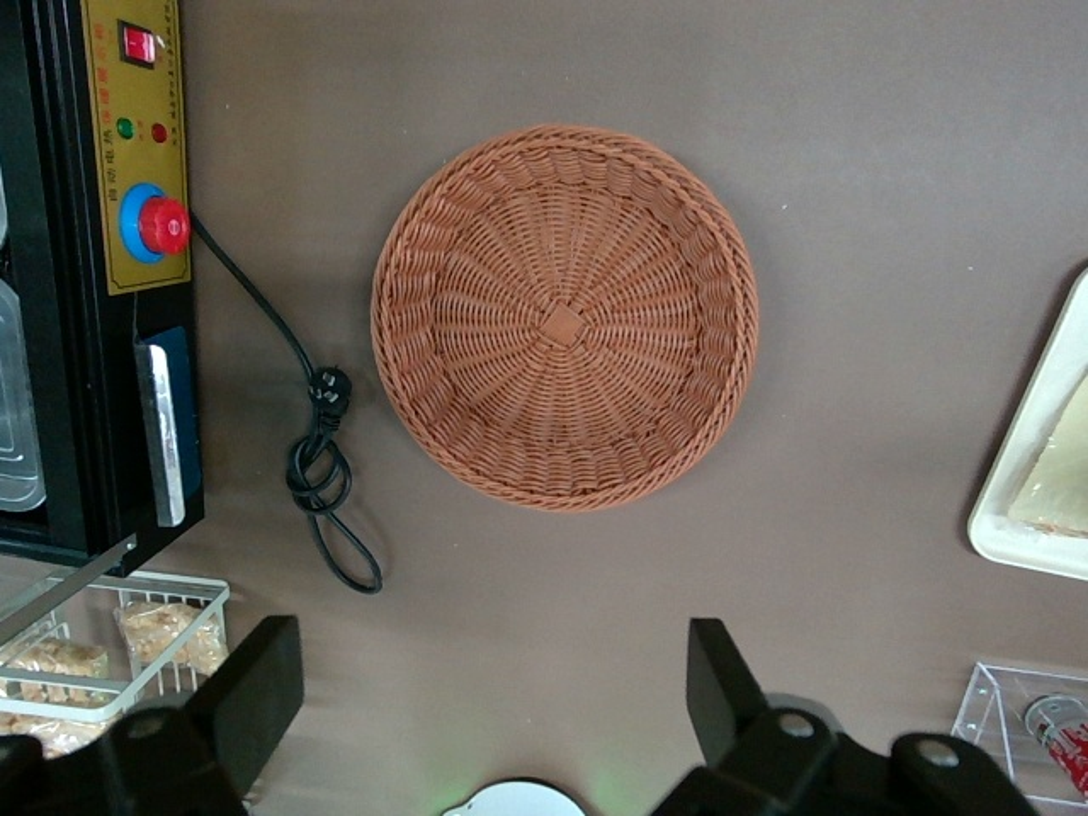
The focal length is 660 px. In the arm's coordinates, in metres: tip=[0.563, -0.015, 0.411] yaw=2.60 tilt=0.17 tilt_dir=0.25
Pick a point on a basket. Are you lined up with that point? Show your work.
Basket: at (565, 322)
Where the gripper would land: (587, 346)
Gap right in the image ≈ -0.018 m
Gap up in the image ≈ 0.020 m
Image right, in the arm's axes = (cos(yaw), sin(yaw)) = (cos(2.60), sin(2.60)) = (-0.857, 0.516)
Image up, in the arm's axes = (-sin(yaw), cos(yaw)) = (-0.516, -0.857)
Move = gap right × image right + gap up × image up = -0.018 × (-0.857, 0.516) + 0.020 × (-0.516, -0.857) = (0.005, -0.026) m
Target = tip + move = (0.563, -0.015) + (0.005, -0.026) = (0.568, -0.041) m
Length of the move = √(0.005² + (-0.026)²) = 0.026 m
Lined up (within 0.02 m)? 0.026 ≥ 0.02, so no
